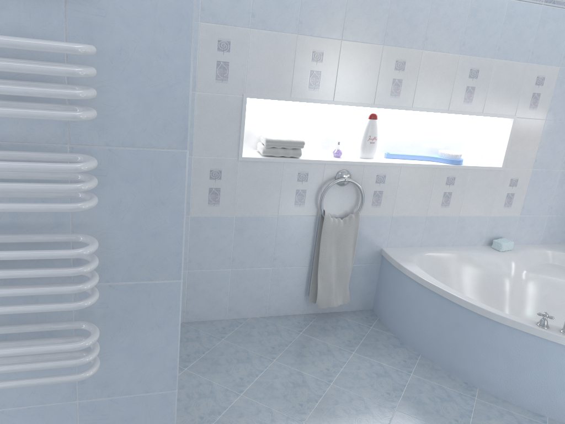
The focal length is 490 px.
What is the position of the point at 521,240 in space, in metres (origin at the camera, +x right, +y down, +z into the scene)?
(1.71, 0.21, 3.49)

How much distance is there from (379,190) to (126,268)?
208cm

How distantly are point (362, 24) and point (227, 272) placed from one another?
5.17 ft

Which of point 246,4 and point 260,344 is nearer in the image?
point 246,4

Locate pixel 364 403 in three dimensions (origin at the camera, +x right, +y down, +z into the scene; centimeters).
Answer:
(40, 93, 237)

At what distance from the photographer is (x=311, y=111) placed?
2.91m

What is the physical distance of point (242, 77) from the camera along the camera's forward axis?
2531 millimetres

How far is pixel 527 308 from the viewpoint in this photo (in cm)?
323

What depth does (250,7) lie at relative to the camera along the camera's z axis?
2431 millimetres

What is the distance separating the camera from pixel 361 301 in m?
3.24

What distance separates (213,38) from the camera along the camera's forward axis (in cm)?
243

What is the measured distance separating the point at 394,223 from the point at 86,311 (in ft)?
7.45

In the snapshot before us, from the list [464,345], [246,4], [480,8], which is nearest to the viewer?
[246,4]

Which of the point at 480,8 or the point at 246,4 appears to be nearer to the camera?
the point at 246,4

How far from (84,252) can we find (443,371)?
228cm

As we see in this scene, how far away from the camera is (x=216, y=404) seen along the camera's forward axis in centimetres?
226

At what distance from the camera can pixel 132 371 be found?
127cm

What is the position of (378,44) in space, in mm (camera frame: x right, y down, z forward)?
(527, -918, 2692)

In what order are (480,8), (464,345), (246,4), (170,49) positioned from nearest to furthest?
(170,49), (246,4), (464,345), (480,8)

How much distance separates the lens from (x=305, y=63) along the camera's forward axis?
8.55 ft

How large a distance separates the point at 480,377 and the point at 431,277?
574 mm

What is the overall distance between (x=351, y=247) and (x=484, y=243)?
41.4 inches

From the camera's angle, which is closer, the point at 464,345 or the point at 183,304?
the point at 464,345
